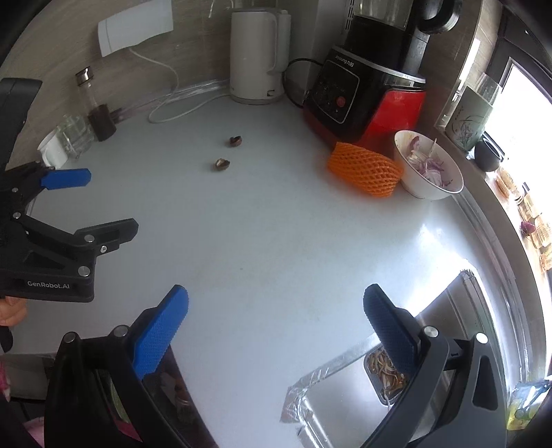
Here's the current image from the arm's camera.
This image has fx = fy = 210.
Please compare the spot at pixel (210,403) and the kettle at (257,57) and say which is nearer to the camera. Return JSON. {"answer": "spot at pixel (210,403)"}
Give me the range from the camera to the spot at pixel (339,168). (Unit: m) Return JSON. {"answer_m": 0.325}
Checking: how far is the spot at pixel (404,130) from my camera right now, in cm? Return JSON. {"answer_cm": 33.4}
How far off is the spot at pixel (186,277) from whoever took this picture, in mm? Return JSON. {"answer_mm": 247}
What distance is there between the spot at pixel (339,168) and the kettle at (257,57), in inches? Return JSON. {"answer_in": 12.5}
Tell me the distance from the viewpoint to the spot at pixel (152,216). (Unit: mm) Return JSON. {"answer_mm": 289}
